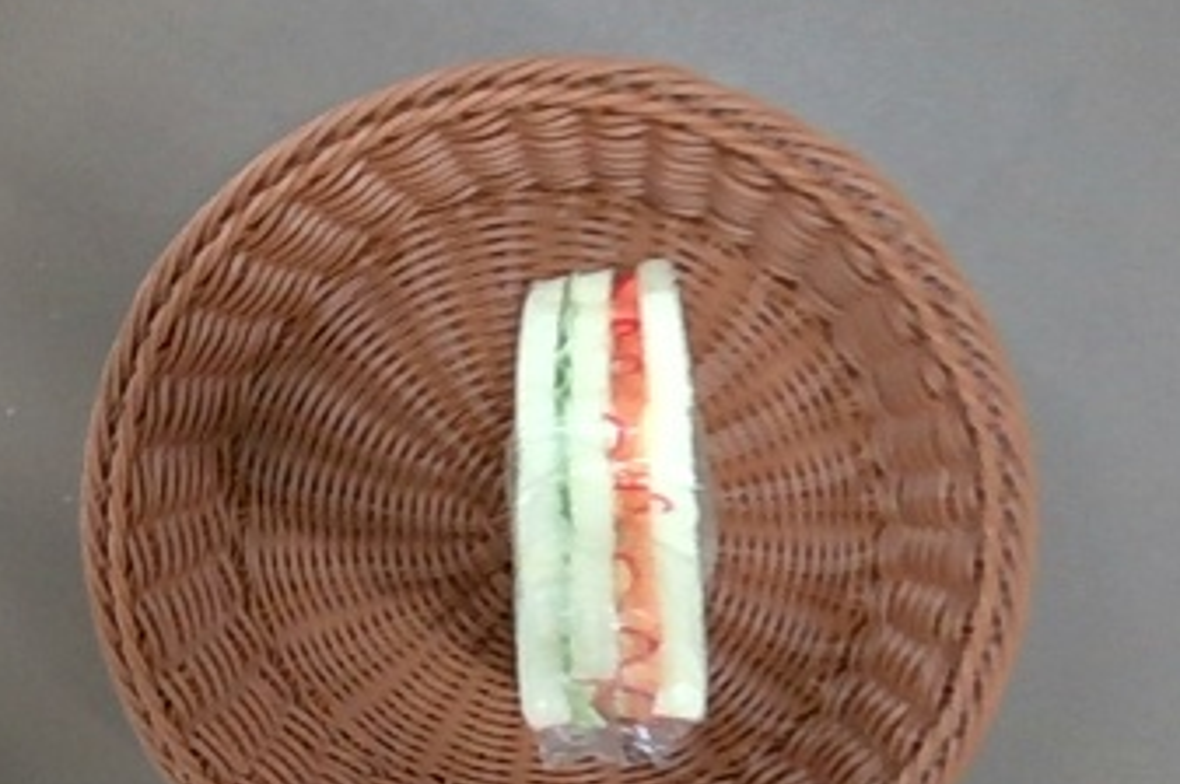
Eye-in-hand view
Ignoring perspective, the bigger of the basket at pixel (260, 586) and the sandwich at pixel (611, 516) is the basket.
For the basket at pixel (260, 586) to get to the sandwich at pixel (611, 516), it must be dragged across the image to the right.
